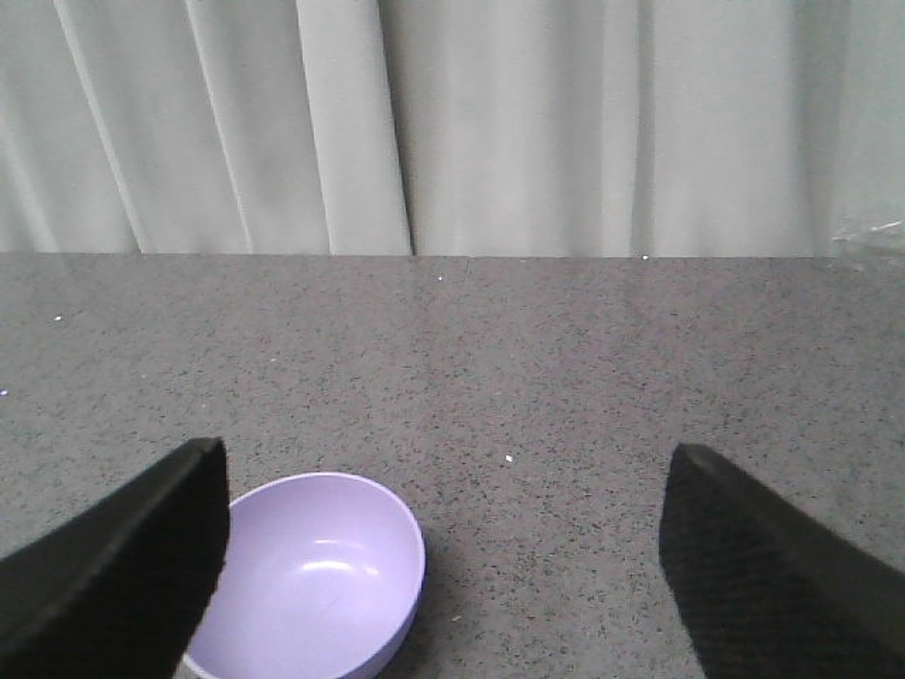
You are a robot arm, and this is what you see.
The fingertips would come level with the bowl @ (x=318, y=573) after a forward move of 23 centimeters.
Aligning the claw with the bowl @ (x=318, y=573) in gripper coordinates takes 7 centimeters left and 22 centimeters down.
